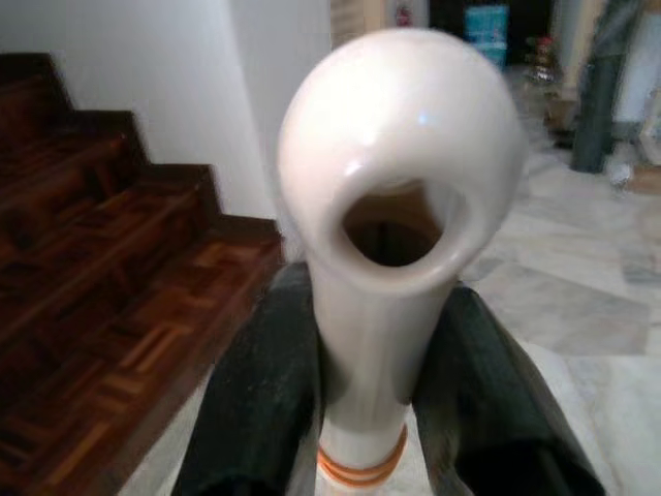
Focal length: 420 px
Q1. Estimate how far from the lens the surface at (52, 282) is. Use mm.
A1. Its depth is about 869 millimetres.

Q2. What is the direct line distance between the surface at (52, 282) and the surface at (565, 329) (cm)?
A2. Around 116.0 centimetres.

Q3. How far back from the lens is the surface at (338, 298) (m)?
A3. The camera is 0.061 metres from the surface at (338, 298).

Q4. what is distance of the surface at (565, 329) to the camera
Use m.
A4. Around 1.017 metres.

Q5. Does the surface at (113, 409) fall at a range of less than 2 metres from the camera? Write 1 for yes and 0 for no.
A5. 1

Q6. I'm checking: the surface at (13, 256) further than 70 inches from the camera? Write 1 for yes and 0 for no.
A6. 0

